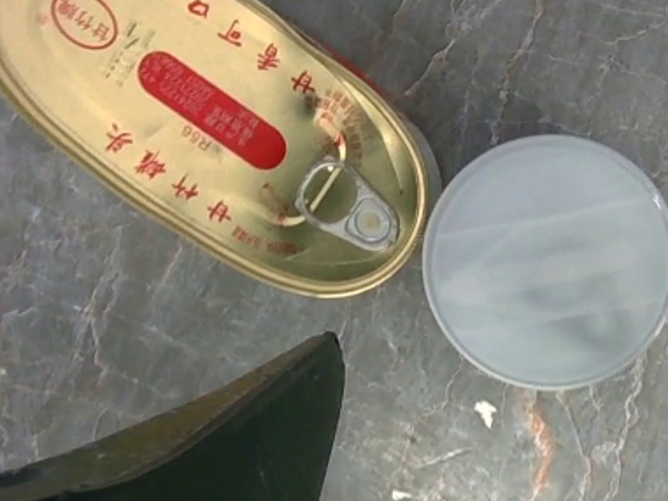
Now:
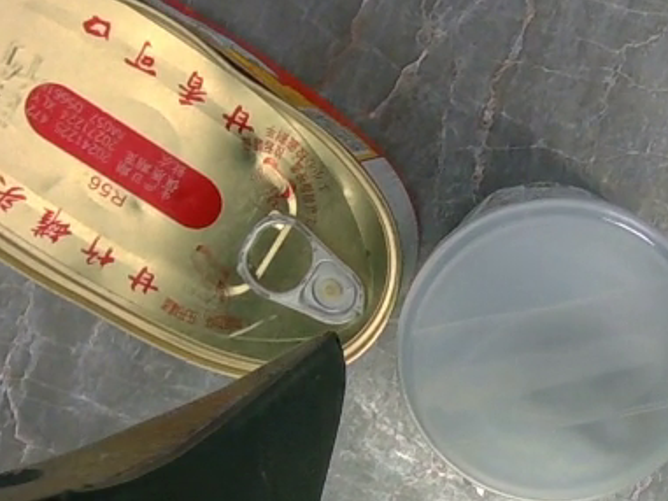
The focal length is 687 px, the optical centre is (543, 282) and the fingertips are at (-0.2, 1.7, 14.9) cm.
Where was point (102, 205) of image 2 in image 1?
[191, 149]
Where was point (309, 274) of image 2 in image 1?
[353, 208]
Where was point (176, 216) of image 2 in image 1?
[249, 159]
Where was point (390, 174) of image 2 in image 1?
[421, 137]
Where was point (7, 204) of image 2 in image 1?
[118, 146]
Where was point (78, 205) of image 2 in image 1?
[172, 149]
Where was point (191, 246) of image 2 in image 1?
[260, 183]
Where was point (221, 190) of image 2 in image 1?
[286, 138]
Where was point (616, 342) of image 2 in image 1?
[599, 251]
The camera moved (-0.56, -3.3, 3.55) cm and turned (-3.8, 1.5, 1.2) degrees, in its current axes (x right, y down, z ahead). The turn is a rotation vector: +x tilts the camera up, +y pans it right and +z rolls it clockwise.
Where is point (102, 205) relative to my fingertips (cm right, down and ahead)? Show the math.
Same point in image 1: (191, 149)
Lens distortion: small
Corrected for the turn = (191, 149) rotated by (3.8, -1.5, -1.2) degrees = (159, 107)
Parallax in y = 107 - 205 = -98 px
Pixels from centre = 107 - 282 = -175 px
Depth = (focal length · move down - pixels from centre · move ahead) / parallax = (687 · (-3.3) - (-175) · 3.55) / (-98) = (-2267.1 - (-621.25)) / (-98) = -1645.85 / (-98) = 16.8 cm
Right of the camera = (x - centre x) · depth / focal length = (102 - 543) · 16.8 / 687 = -10.8 cm
Down from the camera = (y - centre y) · depth / focal length = (205 - 282) · 16.8 / 687 = -1.9 cm
Offset = (right, down, depth) - fingertips = (-10.8, -1.9, 16.8) - (-0.2, 1.7, 14.9) = (-10.6, -3.6, 1.9) cm
If I closed now, would that point be between the fingertips? no
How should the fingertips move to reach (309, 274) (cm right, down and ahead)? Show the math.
Same point in image 1: (353, 208)
Lens distortion: small
Corrected for the turn = (353, 208) rotated by (3.8, -1.5, -1.2) degrees = (330, 165)
Parallax in y = 165 - 274 = -109 px
Pixels from centre = 165 - 282 = -117 px
Depth = (focal length · move down - pixels from centre · move ahead) / parallax = (687 · (-3.3) - (-117) · 3.55) / (-109) = (-2267.1 - (-415.35)) / (-109) = -1851.75 / (-109) = 17.0 cm
Right of the camera = (x - centre x) · depth / focal length = (309 - 543) · 17.0 / 687 = -5.8 cm
Down from the camera = (y - centre y) · depth / focal length = (274 - 282) · 17.0 / 687 = -0.2 cm
Offset = (right, down, depth) - fingertips = (-5.8, -0.2, 17.0) - (-0.2, 1.7, 14.9) = (-5.6, -1.9, 2.1) cm
If I closed now, would that point be between the fingertips? no
